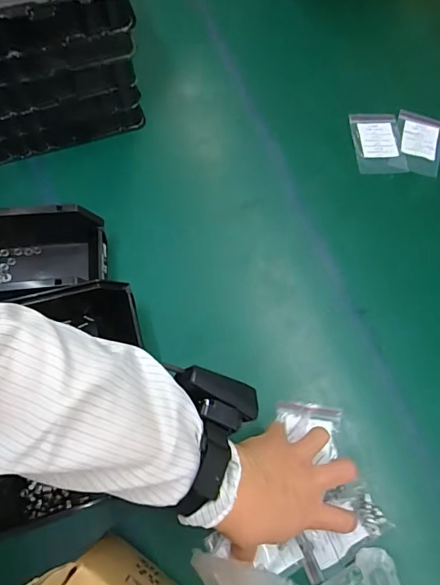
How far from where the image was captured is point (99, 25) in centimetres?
46.5

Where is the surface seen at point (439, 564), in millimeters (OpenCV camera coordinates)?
(225, 280, 433)

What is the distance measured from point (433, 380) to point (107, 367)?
39.3cm

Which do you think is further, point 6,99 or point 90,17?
point 6,99

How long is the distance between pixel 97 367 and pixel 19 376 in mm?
45

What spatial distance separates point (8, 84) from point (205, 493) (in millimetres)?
481

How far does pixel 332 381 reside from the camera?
486mm

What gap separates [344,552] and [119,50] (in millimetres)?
591

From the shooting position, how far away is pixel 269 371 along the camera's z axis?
47.6 cm

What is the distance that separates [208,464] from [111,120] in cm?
47.7

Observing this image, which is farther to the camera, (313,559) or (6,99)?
(6,99)

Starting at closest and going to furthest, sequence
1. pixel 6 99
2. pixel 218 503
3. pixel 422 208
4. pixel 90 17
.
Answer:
pixel 218 503 < pixel 90 17 < pixel 6 99 < pixel 422 208

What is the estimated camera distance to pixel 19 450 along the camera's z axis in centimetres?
23.2

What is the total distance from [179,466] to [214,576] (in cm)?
14.5

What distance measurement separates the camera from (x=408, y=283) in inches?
20.53

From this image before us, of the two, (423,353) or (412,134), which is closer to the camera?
(423,353)

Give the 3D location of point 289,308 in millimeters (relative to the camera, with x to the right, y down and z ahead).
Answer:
(83, 19, 512)

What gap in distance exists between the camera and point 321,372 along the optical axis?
48.7cm

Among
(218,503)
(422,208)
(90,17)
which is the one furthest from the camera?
(422,208)

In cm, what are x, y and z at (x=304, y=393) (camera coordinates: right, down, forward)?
(9.5, 11.3, 47.5)

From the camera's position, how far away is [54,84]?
1.665 feet

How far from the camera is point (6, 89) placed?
1.617 feet

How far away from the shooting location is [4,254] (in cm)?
51.5
